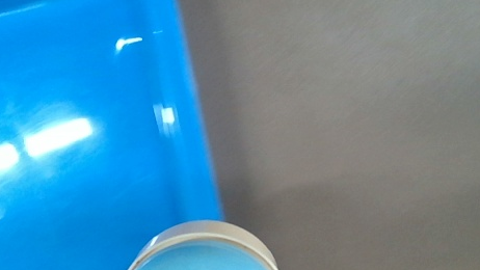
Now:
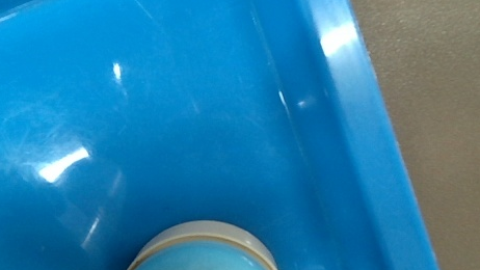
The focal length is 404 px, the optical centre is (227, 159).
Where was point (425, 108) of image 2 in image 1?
[251, 114]
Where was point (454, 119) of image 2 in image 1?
[270, 124]
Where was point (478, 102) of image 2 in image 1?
[286, 114]
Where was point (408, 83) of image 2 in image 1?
[242, 96]
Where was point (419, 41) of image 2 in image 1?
[252, 68]
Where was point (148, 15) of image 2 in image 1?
[76, 28]
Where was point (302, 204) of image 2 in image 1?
[162, 166]
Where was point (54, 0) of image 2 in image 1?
[16, 9]
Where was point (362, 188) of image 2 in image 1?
[180, 157]
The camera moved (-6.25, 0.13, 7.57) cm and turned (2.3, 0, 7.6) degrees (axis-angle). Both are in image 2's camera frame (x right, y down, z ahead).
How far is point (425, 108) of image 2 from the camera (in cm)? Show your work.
In image 1: (251, 114)
Lens distortion: small
Corrected for the turn = (251, 114) rotated by (-2.3, 0, -7.6) degrees = (246, 128)
Shift in x = 246 - 425 = -179 px
Pixels from centre = 246 - 227 = 19 px
Depth = (focal length * move right - pixels from centre * move ahead) / shift = (404 * (-6.25) - 19 * 7.57) / (-179) = (-2525 - 143.83) / (-179) = -2668.83 / (-179) = 14.9 cm
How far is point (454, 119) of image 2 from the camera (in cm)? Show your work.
In image 1: (270, 124)
Lens distortion: small
Corrected for the turn = (270, 124) rotated by (-2.3, 0, -7.6) degrees = (266, 135)
Shift in x = 266 - 454 = -188 px
Pixels from centre = 266 - 227 = 39 px
Depth = (focal length * move right - pixels from centre * move ahead) / shift = (404 * (-6.25) - 39 * 7.57) / (-188) = (-2525 - 295.23) / (-188) = -2820.23 / (-188) = 15.0 cm
